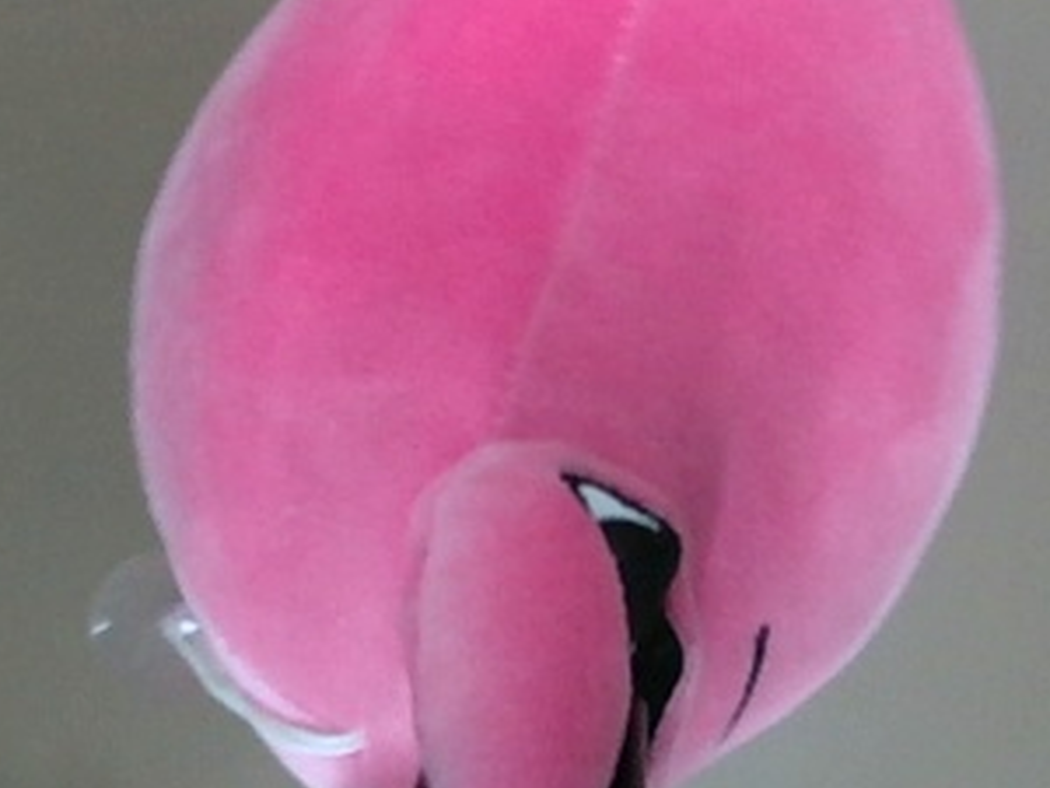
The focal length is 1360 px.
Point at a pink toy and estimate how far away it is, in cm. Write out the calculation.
Location: (572, 232)
Endpoints: (169, 179), (857, 649)
Size in the image = √((857 − 169)² + (649 − 179)²) = 833 px
Real size ≈ 11.8 cm
Distance = focal length × real size / size in the image = 1360 × 11.8 / 833 = 19.3 cm
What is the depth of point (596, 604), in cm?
14.2
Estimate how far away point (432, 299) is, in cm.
17.5
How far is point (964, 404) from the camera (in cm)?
19.3
